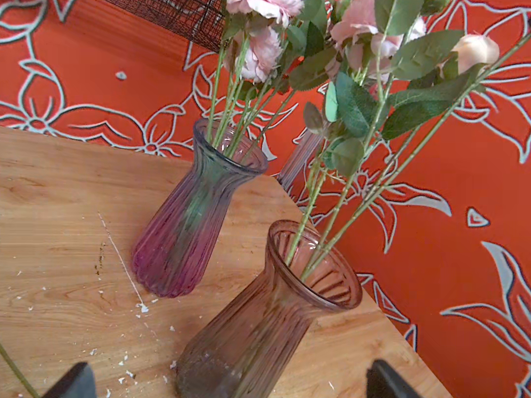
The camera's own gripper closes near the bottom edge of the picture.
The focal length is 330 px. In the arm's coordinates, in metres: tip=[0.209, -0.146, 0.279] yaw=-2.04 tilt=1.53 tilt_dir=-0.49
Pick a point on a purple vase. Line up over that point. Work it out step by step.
Purple vase: at (182, 232)
Going straight down, the gripper lands: below the picture
Offset right in the picture: about 0.027 m
Offset up in the picture: about 0.285 m
Picture right, in the arm's axes = (cos(yaw), sin(yaw)) = (cos(-2.04), sin(-2.04)) = (-0.452, -0.892)
Picture up, in the arm's axes = (-sin(yaw), cos(yaw)) = (0.892, -0.452)
Move = offset right * picture right + offset up * picture up = 0.027 * (-0.452, -0.892) + 0.285 * (0.892, -0.452) = (0.242, -0.153) m
New position = tip + move = (0.209, -0.146) + (0.242, -0.153) = (0.451, -0.299) m
Length of the move = sqrt(0.242^2 + (-0.153)^2) = 0.286 m
Lined up to begin with (within 0.02 m)? 0.286 >= 0.02, so no
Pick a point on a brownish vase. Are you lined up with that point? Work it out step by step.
Brownish vase: at (255, 344)
Going straight down, the gripper lands: below the picture
Offset right in the picture: about 0.108 m
Offset up in the picture: about 0.145 m
Picture right, in the arm's axes = (cos(yaw), sin(yaw)) = (cos(-2.04), sin(-2.04)) = (-0.452, -0.892)
Picture up, in the arm's axes = (-sin(yaw), cos(yaw)) = (0.892, -0.452)
Move = offset right * picture right + offset up * picture up = 0.108 * (-0.452, -0.892) + 0.145 * (0.892, -0.452) = (0.081, -0.162) m
New position = tip + move = (0.209, -0.146) + (0.081, -0.162) = (0.290, -0.308) m
Length of the move = sqrt(0.081^2 + (-0.162)^2) = 0.181 m
Lined up (within 0.02 m)? 0.181 >= 0.02, so no
